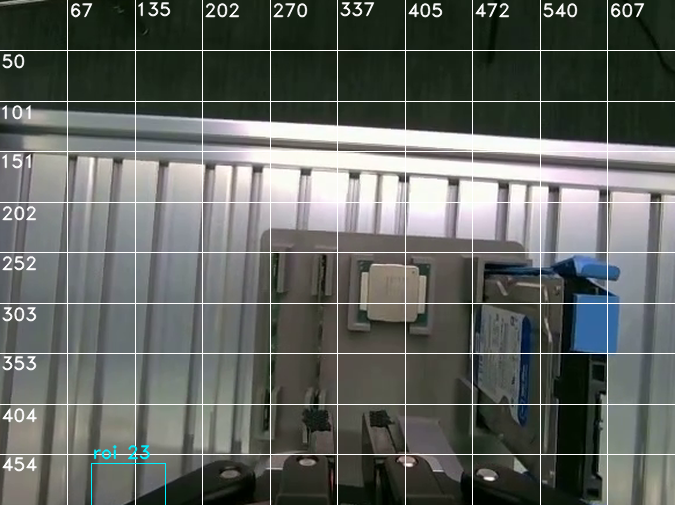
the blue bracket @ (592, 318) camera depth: 0.206 meters
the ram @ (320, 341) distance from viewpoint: 0.357 meters
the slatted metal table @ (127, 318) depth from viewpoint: 0.371 meters
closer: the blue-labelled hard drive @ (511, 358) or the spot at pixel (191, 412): the blue-labelled hard drive @ (511, 358)
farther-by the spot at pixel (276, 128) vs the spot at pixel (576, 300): 0.167 meters
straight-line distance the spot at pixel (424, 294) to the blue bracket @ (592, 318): 0.150 meters
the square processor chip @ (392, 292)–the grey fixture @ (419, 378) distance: 0.072 meters
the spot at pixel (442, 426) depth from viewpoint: 0.356 meters
